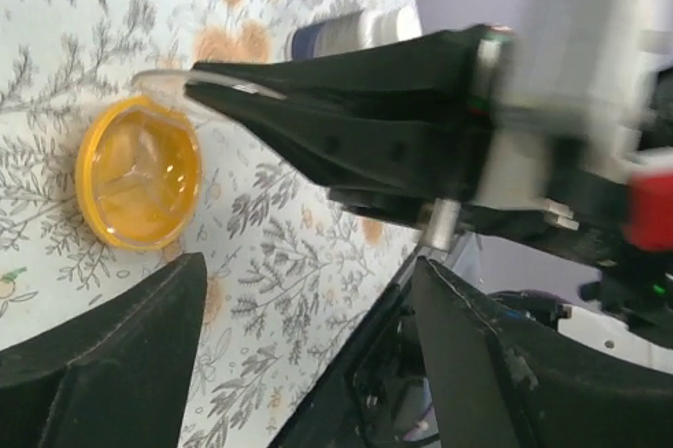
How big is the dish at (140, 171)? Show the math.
Actual size ≈ 7.3 cm
Opposite edges: (137, 95), (137, 250)
Size in pixels = 250 - 95 = 155 px
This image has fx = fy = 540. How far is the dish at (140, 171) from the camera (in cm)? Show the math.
Depth = focal length · actual size / size in pixels = 540 · 7.3 / 155 = 25.4 cm
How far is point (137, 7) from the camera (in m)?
0.279
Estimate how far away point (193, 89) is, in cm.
22.8
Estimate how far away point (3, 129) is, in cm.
21.8
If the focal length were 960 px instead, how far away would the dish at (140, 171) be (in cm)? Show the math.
Depth = focal length · actual size / size in pixels = 960 · 7.3 / 155 = 45.2 cm
